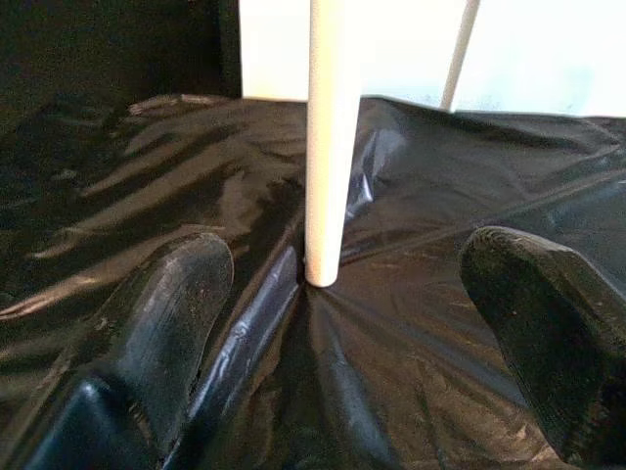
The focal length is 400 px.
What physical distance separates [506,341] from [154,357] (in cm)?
7.0

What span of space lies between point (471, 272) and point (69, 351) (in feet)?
0.276

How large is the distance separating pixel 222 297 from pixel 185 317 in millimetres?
23

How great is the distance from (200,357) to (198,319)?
0.010 metres

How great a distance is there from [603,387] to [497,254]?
0.033 metres

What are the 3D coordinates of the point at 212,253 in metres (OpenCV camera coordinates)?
(-0.024, 0.004, 0.089)

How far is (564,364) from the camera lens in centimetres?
6.7

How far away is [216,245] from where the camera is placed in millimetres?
92

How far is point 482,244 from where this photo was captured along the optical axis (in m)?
0.092

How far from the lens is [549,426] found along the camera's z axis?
0.234 ft

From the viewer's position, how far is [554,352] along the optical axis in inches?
2.74

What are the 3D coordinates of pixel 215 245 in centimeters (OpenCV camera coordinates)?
(-2.4, 0.2, 9.2)

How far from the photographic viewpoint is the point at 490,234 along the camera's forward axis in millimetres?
91

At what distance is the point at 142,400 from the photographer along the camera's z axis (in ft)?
0.199

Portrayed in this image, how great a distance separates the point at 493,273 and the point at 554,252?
0.60 inches

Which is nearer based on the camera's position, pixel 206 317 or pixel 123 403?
pixel 123 403

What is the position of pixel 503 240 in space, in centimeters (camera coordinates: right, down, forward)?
(4.0, 0.1, 8.6)

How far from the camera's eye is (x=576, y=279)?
0.068 meters

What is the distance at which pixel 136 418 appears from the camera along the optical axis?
61 millimetres
